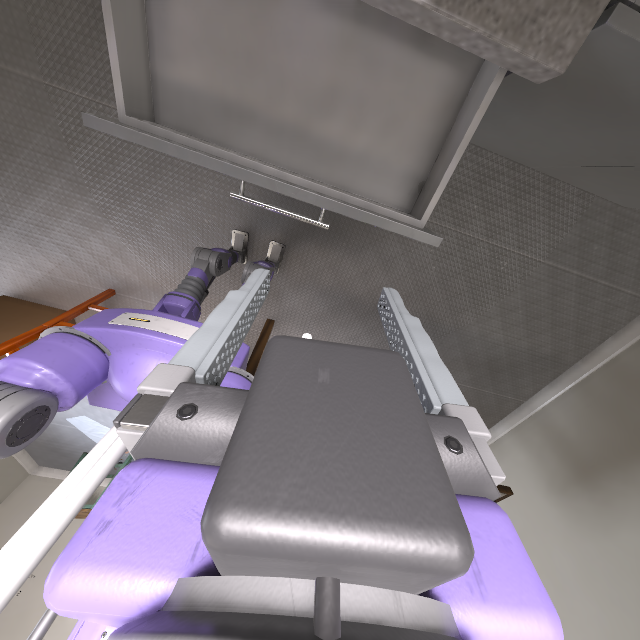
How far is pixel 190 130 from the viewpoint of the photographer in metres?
0.416

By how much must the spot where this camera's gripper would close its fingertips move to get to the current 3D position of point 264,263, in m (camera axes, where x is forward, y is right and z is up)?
(0.829, -0.247, 0.225)

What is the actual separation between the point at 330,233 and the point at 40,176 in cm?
145.4

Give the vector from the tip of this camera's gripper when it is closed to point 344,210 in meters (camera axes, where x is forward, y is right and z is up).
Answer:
(0.220, 0.038, 0.164)

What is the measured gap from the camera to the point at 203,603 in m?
0.029

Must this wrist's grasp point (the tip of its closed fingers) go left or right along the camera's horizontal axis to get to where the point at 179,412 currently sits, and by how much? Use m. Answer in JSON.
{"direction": "left", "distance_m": 0.038}

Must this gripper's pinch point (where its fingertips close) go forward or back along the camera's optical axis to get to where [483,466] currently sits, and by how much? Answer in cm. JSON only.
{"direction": "back", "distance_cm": 11.2}

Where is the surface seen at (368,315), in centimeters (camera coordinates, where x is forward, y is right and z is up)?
(147.1, 31.4, 2.9)

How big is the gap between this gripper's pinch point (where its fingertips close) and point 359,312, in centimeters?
131.8

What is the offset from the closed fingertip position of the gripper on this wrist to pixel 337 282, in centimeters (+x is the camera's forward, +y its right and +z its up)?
(118.7, 10.0, 20.0)

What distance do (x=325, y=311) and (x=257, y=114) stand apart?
112.3 centimetres

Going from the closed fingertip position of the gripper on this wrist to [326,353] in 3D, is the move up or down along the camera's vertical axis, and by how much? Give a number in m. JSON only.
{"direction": "down", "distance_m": 0.030}

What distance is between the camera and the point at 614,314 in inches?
54.43

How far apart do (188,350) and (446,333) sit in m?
1.692

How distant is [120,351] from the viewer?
1.720 ft

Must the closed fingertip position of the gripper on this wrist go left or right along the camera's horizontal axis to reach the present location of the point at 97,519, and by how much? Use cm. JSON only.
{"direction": "left", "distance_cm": 4.1}

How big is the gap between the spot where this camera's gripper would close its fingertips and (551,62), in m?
0.380

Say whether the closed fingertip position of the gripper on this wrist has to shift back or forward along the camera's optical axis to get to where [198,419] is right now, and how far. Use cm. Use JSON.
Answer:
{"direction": "back", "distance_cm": 11.3}

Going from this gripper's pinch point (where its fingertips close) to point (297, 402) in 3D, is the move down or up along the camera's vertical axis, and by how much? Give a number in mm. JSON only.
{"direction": "down", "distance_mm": 36}

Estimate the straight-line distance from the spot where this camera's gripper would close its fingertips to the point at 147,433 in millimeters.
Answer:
133
